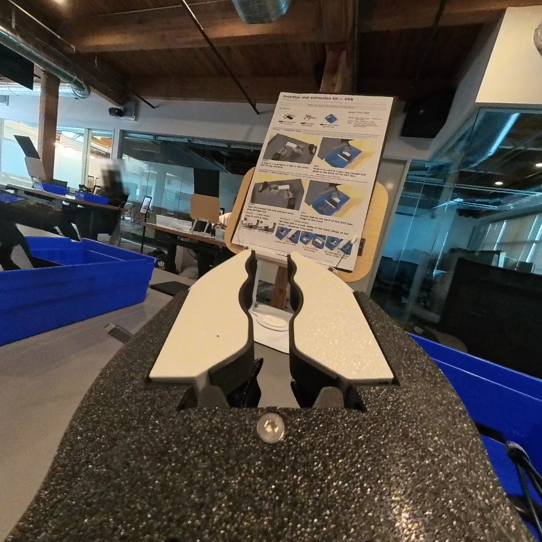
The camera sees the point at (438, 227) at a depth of 3.4 metres.
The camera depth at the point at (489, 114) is 2.4 metres.
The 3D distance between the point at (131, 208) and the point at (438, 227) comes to 5.8 metres.
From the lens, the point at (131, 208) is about 5.0 metres away.
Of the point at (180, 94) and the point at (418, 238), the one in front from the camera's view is the point at (418, 238).
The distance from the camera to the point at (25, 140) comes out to 2.6 metres.
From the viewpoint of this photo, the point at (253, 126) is 4.1 metres away.
